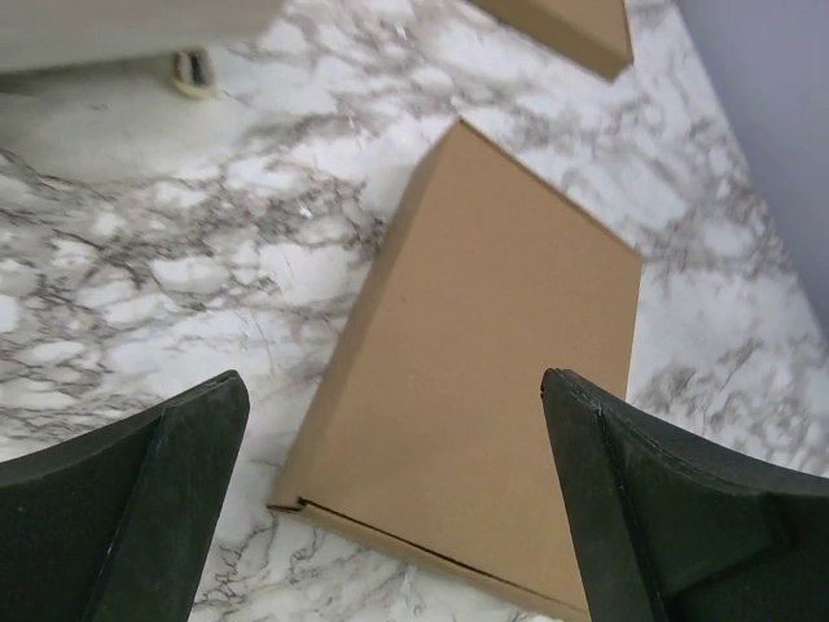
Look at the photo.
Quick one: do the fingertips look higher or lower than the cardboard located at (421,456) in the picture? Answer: Higher.
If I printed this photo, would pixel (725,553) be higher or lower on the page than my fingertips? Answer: Lower.
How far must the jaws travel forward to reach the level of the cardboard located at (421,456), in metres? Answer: 0.026 metres.
